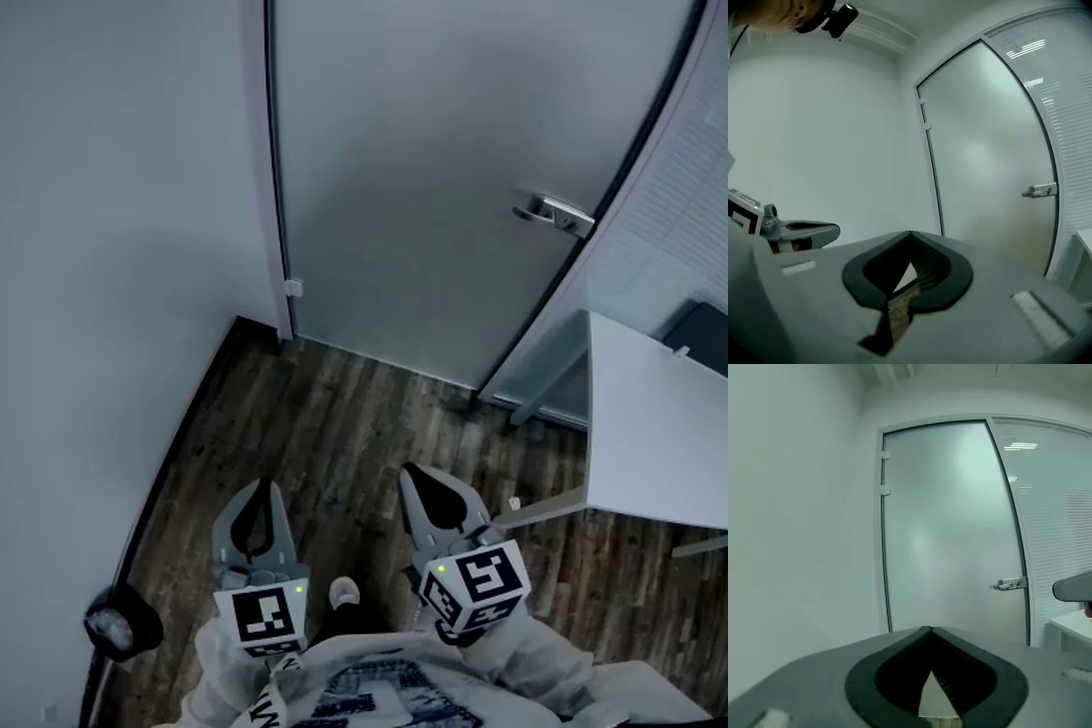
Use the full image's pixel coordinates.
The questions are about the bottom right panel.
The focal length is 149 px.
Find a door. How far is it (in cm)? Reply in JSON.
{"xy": [945, 533], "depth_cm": 90.4}
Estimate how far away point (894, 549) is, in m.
0.940
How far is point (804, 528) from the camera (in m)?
0.611
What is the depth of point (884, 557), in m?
0.937
